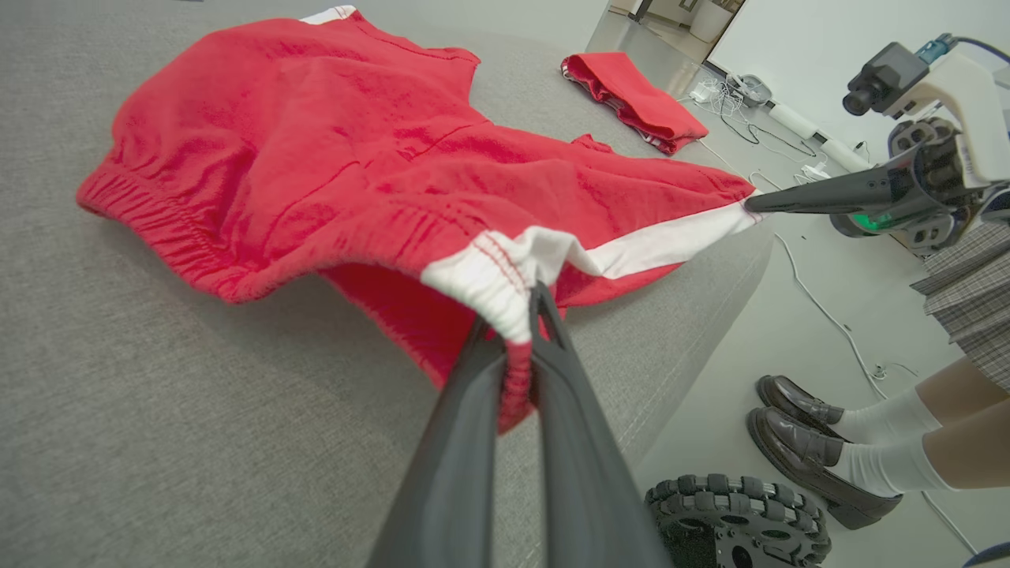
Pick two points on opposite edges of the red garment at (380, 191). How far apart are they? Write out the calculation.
Physical span: about 25.6 cm
Edges: (144, 83), (608, 297)
Span in pixels = sqrt((608 - 144)^2 + (297 - 83)^2) = 511 px
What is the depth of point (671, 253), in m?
0.248
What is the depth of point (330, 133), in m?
0.195
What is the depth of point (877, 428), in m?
0.638
